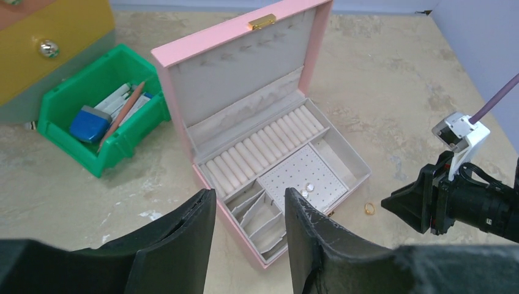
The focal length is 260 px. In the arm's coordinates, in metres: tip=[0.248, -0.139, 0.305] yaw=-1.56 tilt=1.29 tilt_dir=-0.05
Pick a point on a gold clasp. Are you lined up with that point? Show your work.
Gold clasp: pixel (258, 24)
Spot straight below the gripper: (218, 247)
Error right in the picture ≈ 0.010 m
Error up in the picture ≈ 0.189 m
Picture right, in the arm's axes = (cos(yaw), sin(yaw)) = (cos(-1.56), sin(-1.56)) = (0.011, -1.000)
Picture up, in the arm's axes = (-sin(yaw), cos(yaw)) = (1.000, 0.011)
Move = error right × picture right + error up × picture up = 0.010 × (0.011, -1.000) + 0.189 × (1.000, 0.011) = (0.189, -0.008) m
New position = tip + move = (0.248, -0.139) + (0.189, -0.008) = (0.437, -0.147) m
Length of the move = √(0.189² + (-0.008)²) = 0.189 m
Lined up (within 0.02 m)? 0.189 ≥ 0.02, so no
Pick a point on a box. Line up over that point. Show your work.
Box: pixel (121, 67)
Spot straight below the gripper: (218, 247)
Error right in the picture ≈ -0.188 m
Error up in the picture ≈ 0.276 m
Picture right, in the arm's axes = (cos(yaw), sin(yaw)) = (cos(-1.56), sin(-1.56)) = (0.011, -1.000)
Picture up, in the arm's axes = (-sin(yaw), cos(yaw)) = (1.000, 0.011)
Move = error right × picture right + error up × picture up = -0.188 × (0.011, -1.000) + 0.276 × (1.000, 0.011) = (0.274, 0.191) m
New position = tip + move = (0.248, -0.139) + (0.274, 0.191) = (0.522, 0.052) m
Length of the move = √(0.274² + 0.191²) = 0.334 m
Lined up before moving (within 0.02 m)? 0.334 ≥ 0.02, so no
